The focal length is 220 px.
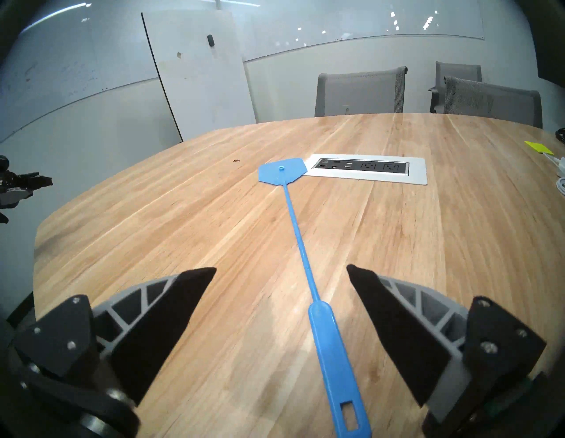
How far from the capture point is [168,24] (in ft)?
5.268

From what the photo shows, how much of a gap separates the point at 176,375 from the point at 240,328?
0.067m

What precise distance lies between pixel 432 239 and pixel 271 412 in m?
0.237

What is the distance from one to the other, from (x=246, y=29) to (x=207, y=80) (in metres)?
0.982

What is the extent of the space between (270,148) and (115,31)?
7.178ft

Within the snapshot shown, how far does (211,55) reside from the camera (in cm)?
210.7

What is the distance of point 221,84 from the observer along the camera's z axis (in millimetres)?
2318

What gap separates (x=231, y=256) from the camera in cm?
26.9

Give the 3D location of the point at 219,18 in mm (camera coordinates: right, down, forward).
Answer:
(-671, -2185, 2051)

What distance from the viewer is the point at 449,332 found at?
61 mm

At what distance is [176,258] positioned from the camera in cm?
28.5

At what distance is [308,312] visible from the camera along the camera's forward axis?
0.607 ft

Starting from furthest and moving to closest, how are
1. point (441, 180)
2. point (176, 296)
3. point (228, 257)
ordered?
point (441, 180) > point (228, 257) > point (176, 296)

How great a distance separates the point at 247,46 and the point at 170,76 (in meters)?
1.274

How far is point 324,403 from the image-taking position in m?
0.127

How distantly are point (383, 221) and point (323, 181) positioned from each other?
0.499 ft

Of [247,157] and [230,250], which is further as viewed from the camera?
[247,157]

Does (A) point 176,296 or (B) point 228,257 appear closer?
(A) point 176,296

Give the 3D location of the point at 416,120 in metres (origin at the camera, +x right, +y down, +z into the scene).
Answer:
(0.461, -0.315, 0.667)

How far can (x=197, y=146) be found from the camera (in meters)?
0.868

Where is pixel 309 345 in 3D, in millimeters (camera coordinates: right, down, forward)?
(24, 106, 164)

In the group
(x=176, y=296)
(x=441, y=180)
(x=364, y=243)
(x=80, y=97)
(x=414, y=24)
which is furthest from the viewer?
(x=414, y=24)

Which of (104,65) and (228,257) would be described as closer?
(228,257)
